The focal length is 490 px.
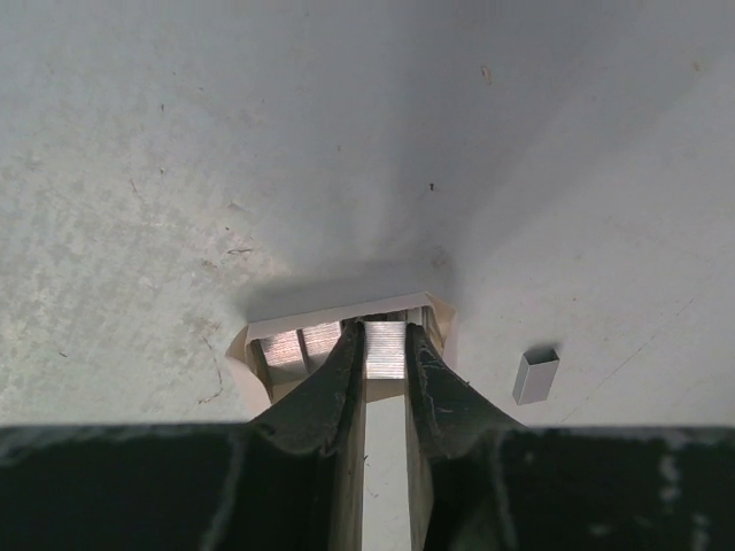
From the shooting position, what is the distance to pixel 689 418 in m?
0.253

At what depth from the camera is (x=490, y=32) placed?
0.339ft

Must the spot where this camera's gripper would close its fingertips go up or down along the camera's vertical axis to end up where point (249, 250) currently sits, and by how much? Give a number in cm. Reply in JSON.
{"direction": "up", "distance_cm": 2.5}

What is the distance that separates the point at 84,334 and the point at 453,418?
0.109m

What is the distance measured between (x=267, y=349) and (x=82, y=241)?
58mm

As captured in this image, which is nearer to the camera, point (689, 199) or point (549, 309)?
point (689, 199)

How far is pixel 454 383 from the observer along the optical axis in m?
0.097

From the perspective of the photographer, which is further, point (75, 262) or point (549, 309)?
point (549, 309)

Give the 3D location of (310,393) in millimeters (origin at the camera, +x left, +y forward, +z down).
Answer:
(11, 93, 22)

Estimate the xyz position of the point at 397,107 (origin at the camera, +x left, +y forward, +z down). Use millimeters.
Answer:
(-7, 111, -38)

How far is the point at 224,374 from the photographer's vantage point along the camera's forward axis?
160 mm

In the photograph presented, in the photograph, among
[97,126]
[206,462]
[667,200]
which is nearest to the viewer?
[206,462]

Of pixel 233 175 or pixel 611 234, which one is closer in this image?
pixel 233 175

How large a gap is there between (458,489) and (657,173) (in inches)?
4.98

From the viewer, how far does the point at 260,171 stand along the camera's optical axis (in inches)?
4.53

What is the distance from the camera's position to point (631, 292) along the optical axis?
17.1 cm

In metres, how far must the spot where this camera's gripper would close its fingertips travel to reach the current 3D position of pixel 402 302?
0.012

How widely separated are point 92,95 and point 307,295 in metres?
0.071

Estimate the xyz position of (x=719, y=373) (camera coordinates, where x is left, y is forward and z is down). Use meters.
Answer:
(-0.168, 0.226, 0.047)

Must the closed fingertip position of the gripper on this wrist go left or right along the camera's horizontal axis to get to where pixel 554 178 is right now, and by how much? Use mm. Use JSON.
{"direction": "right", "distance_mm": 45}

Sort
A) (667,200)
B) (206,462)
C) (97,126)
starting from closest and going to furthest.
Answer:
(206,462) < (97,126) < (667,200)

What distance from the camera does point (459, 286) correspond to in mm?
153

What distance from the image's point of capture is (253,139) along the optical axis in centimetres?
11.0

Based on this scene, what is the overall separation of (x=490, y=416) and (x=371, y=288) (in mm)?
71

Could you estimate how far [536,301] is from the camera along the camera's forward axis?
6.48 inches

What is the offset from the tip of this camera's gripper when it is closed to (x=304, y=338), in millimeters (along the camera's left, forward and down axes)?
(24, 2, 1)
